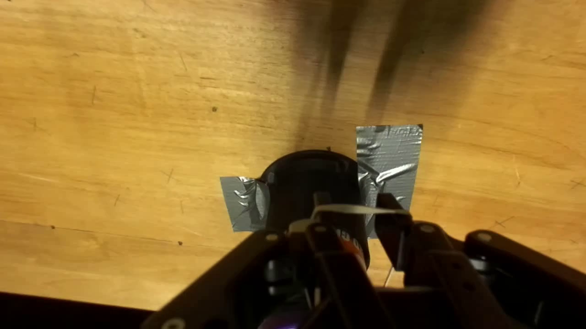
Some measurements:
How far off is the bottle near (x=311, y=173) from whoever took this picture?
About 26.1cm
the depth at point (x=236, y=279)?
About 9.7cm
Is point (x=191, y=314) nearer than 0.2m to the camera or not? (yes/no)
Yes
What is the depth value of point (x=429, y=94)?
About 23.2cm
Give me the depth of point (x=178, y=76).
About 23.7cm
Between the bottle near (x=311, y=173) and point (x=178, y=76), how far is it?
About 12.0cm
